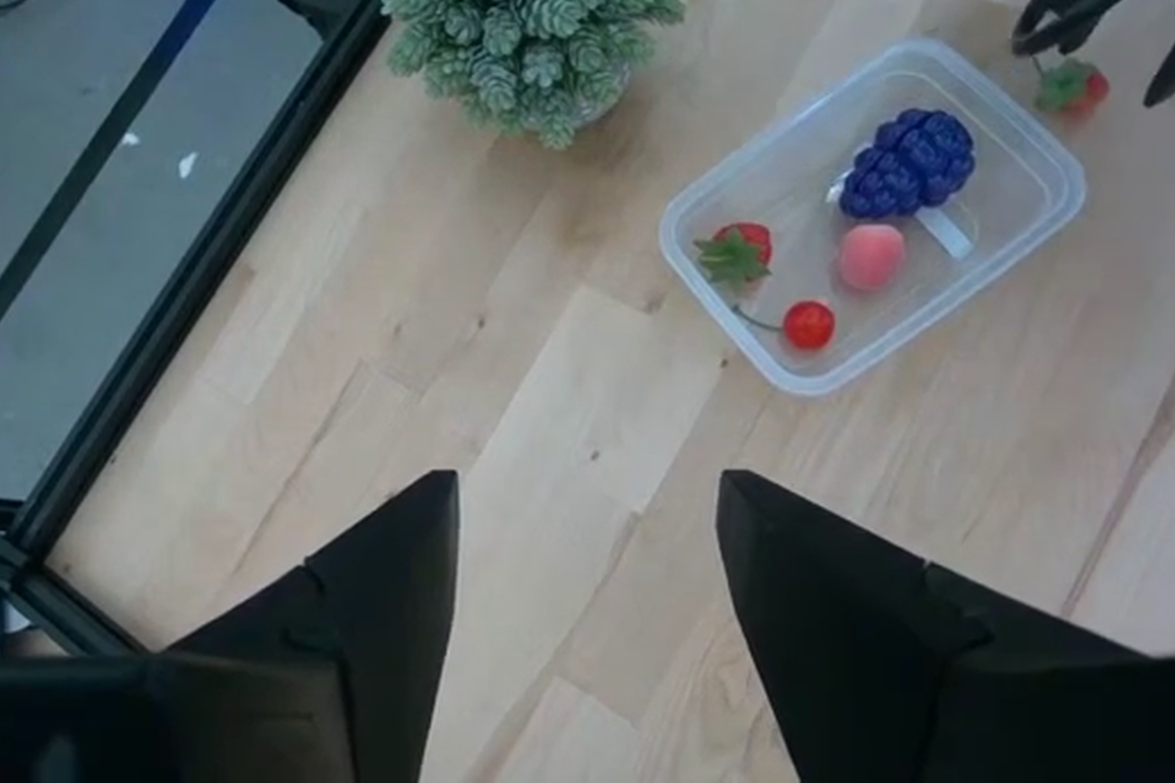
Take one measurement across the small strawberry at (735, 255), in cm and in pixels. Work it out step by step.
True span ~ 3.2 cm
Edge pixels: (729, 224), (742, 284)
Apparent span = sqrt((742 - 729)**2 + (284 - 224)**2) = 61 px
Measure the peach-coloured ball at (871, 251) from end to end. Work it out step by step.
True span ~ 3.4 cm
Edge pixels: (871, 225), (871, 291)
Apparent span = 291 - 225 = 66 px
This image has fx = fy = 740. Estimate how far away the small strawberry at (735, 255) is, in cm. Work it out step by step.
Distance = focal length * true span / apparent span = 740 * 3.2 / 61 = 38.8 cm
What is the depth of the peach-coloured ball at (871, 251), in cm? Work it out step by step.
Distance = focal length * true span / apparent span = 740 * 3.4 / 66 = 38.1 cm
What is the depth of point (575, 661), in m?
0.376
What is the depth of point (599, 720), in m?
0.367
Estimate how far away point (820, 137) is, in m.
0.387
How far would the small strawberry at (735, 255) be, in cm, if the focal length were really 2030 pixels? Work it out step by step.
Distance = focal length * true span / apparent span = 2030 * 3.2 / 61 = 106.5 cm
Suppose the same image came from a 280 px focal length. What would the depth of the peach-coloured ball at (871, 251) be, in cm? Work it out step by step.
Distance = focal length * true span / apparent span = 280 * 3.4 / 66 = 14.4 cm
